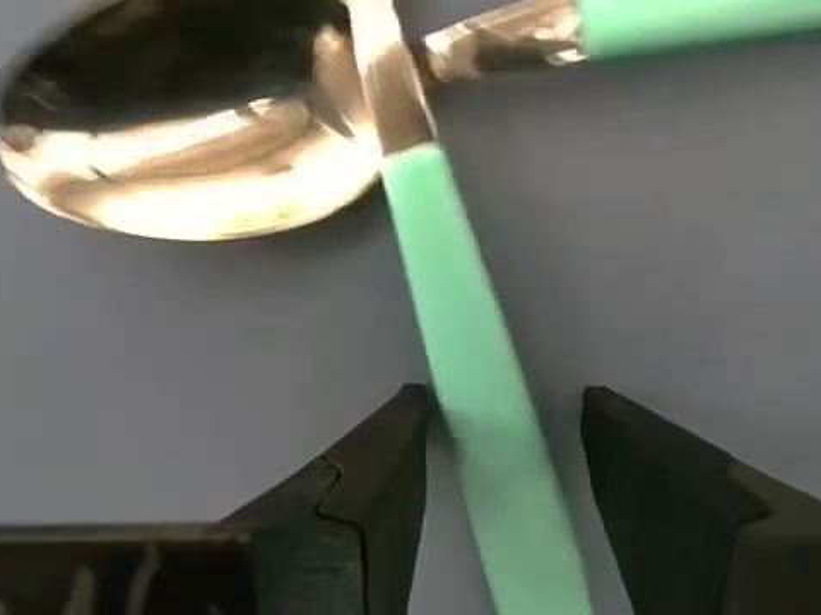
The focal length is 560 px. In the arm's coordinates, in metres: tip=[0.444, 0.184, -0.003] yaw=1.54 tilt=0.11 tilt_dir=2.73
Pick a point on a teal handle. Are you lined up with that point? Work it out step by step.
Teal handle: pixel (462, 393)
Where the gripper would land: (509, 409)
Gap right in the picture: about -0.010 m
Gap up in the picture: about 0.009 m
Picture right, in the arm's axes = (cos(yaw), sin(yaw)) = (cos(1.54), sin(1.54)) = (0.031, 1.000)
Picture up, in the arm's axes = (-sin(yaw), cos(yaw)) = (-1.000, 0.031)
Move = gap right * picture right + gap up * picture up = -0.010 * (0.031, 1.000) + 0.009 * (-1.000, 0.031) = (-0.009, -0.010) m
Goal = tip + move = (0.444, 0.184) + (-0.009, -0.010) = (0.435, 0.174) m
Distance to move = sqrt((-0.009)^2 + (-0.010)^2) = 0.013 m
Lined up (within 0.02 m)? 0.013 < 0.02, so yes
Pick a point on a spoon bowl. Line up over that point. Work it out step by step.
Spoon bowl: pixel (180, 139)
Where the gripper would land: (509, 409)
Gap right in the picture: about -0.055 m
Gap up in the picture: about 0.050 m
Picture right, in the arm's axes = (cos(yaw), sin(yaw)) = (cos(1.54), sin(1.54)) = (0.031, 1.000)
Picture up, in the arm's axes = (-sin(yaw), cos(yaw)) = (-1.000, 0.031)
Move = gap right * picture right + gap up * picture up = -0.055 * (0.031, 1.000) + 0.050 * (-1.000, 0.031) = (-0.052, -0.053) m
Goal = tip + move = (0.444, 0.184) + (-0.052, -0.053) = (0.392, 0.131) m
Distance to move = sqrt((-0.052)^2 + (-0.053)^2) = 0.074 m
Lined up to begin with (within 0.02 m)? 0.074 >= 0.02, so no
